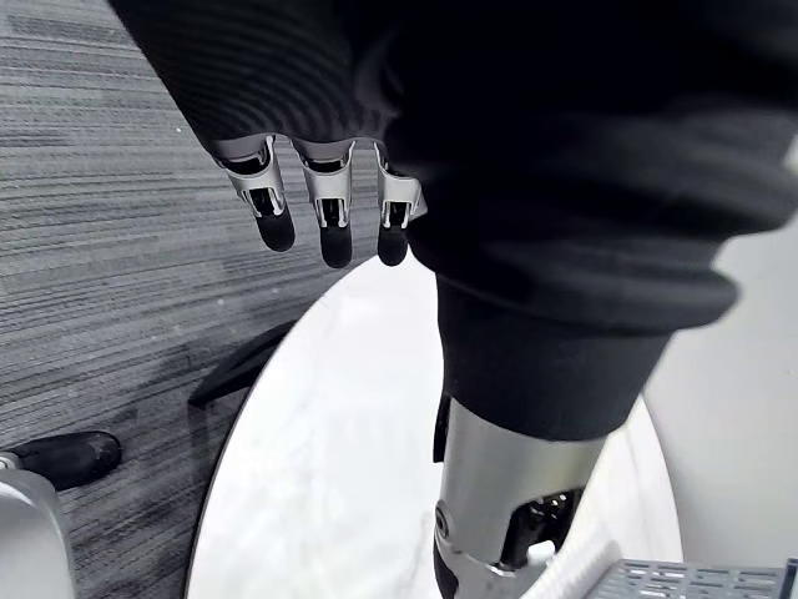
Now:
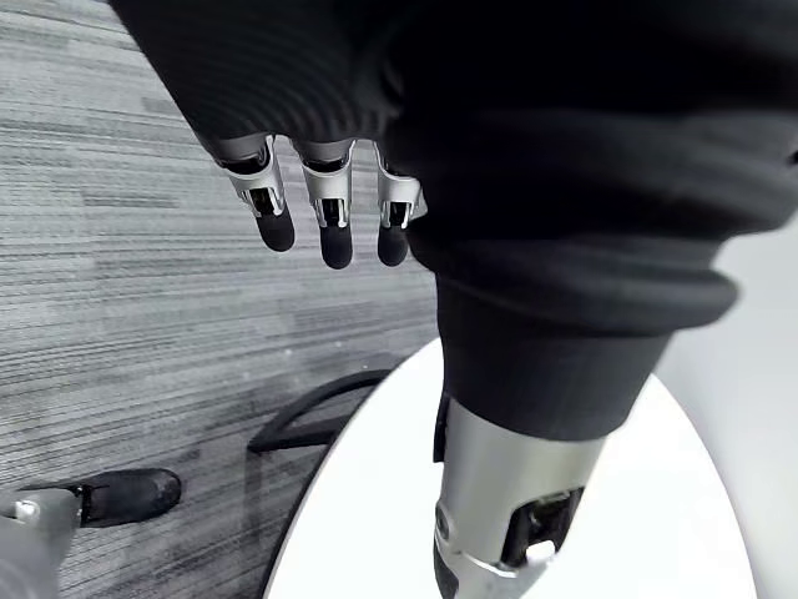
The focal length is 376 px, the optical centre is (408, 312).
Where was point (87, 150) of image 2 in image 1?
out of view
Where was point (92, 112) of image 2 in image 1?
out of view
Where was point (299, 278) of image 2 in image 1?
[223, 222]
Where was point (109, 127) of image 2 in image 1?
out of view
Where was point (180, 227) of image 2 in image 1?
[74, 169]
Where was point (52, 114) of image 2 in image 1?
out of view
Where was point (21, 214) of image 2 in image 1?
out of view
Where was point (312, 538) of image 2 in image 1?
[249, 466]
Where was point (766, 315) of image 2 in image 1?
hidden
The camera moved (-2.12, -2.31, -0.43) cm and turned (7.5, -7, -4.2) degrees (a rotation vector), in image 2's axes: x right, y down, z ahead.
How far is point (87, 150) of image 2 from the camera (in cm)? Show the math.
In image 1: out of view, so can't triangulate
Depth ≈ 62.5 cm
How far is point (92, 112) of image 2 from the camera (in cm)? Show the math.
In image 1: out of view, so can't triangulate
Depth ≈ 64.4 cm
